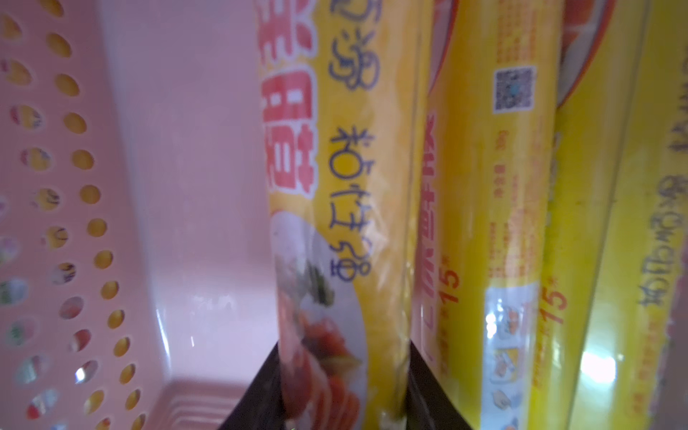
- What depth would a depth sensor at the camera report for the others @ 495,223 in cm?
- 7.7 centimeters from the camera.
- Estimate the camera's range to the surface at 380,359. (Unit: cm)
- It's 6.1 centimeters away.
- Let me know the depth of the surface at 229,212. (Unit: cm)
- It's about 13.1 centimeters away.
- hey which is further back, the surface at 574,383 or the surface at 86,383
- The surface at 86,383 is further away.
